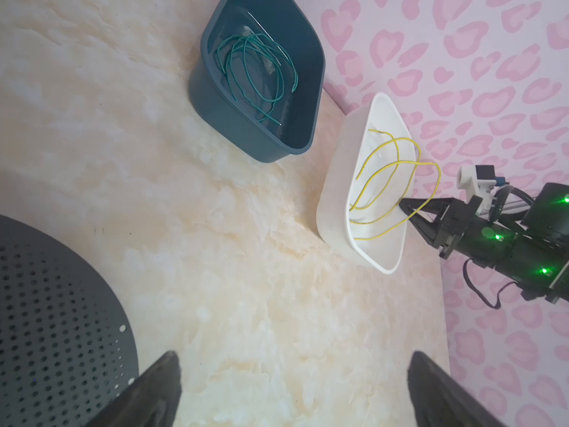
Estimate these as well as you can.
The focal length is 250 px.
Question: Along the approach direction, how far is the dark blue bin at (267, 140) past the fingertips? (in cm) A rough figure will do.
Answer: 24

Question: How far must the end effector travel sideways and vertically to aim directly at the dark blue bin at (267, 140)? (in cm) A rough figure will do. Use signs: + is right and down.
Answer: [-2, -4]

